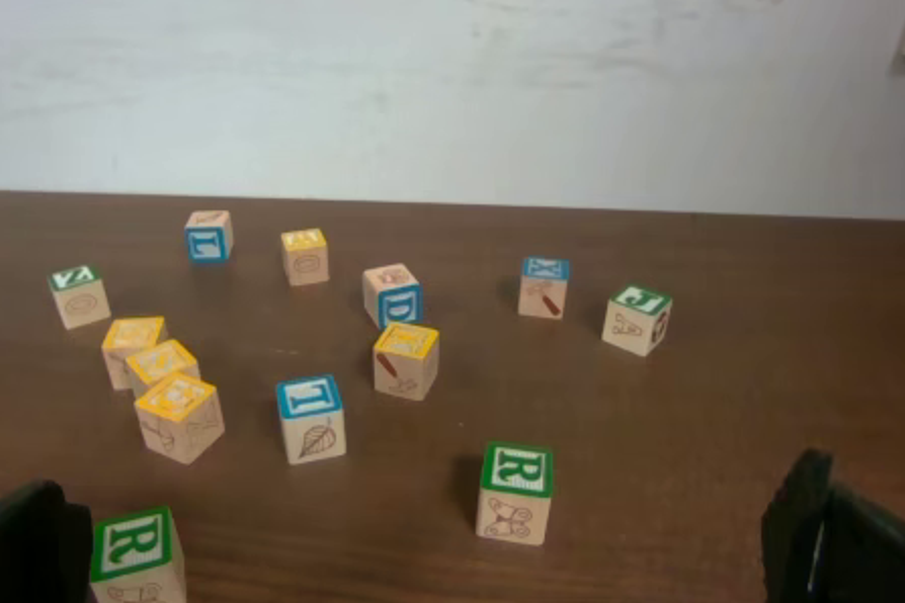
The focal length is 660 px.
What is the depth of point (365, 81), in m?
0.58
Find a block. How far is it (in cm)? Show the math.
Position in the image: (513, 508)
Endpoints: (508, 541), (522, 445)
Apparent size = sqrt((522 - 508)**2 + (541 - 445)**2) = 97 px
Real size ~ 4.2 cm
Depth = focal length * real size / apparent size = 660 * 4.2 / 97 = 28.6 cm
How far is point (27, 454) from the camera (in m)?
0.34
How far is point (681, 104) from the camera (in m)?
0.56
